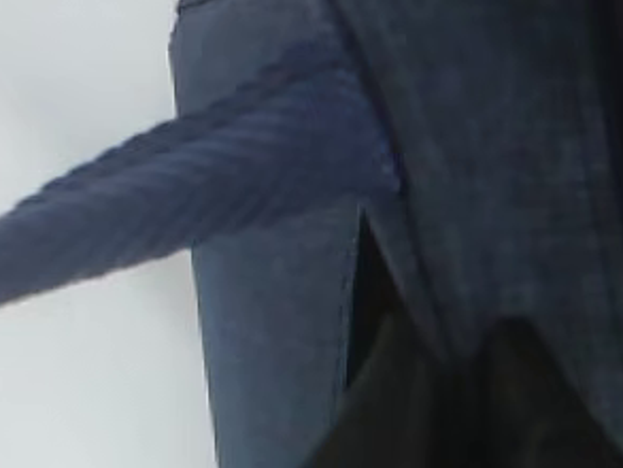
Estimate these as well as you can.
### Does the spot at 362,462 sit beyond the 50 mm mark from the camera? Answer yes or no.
yes

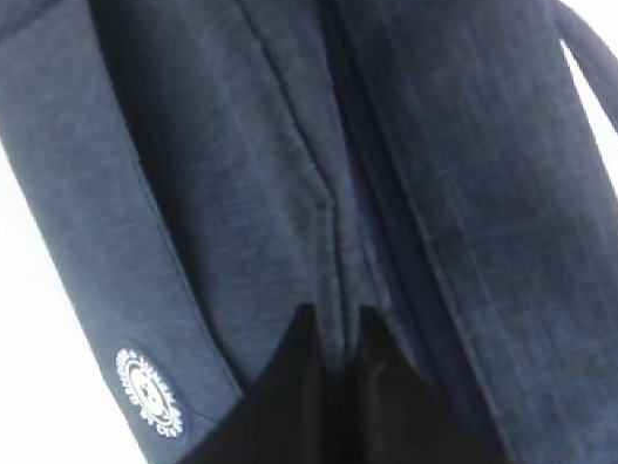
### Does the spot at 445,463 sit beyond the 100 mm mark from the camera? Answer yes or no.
no

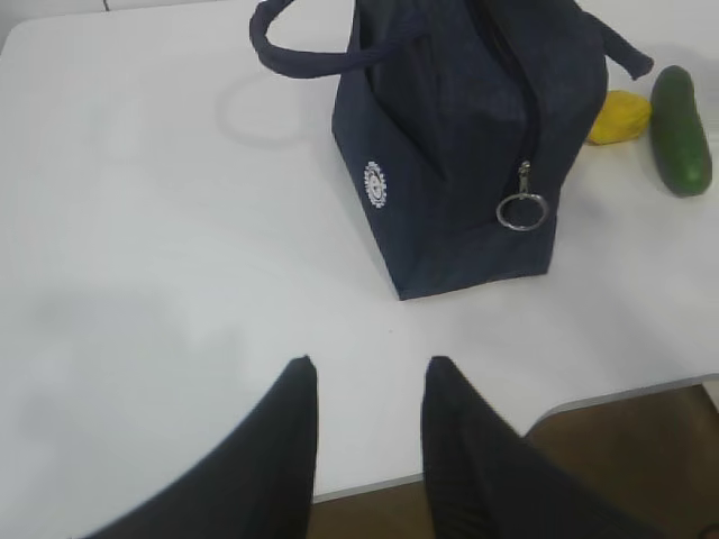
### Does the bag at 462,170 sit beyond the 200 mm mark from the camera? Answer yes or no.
yes

